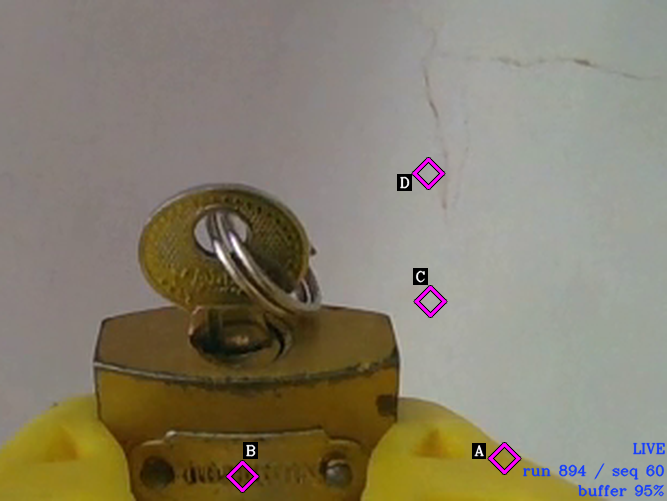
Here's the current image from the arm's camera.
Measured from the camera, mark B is 8.3 cm away.
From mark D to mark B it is 12.9 cm.
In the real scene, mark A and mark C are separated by 11.8 cm, point to point.
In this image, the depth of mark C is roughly 20.1 cm.
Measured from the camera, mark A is 8.3 cm away.
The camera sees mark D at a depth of 20.1 cm.
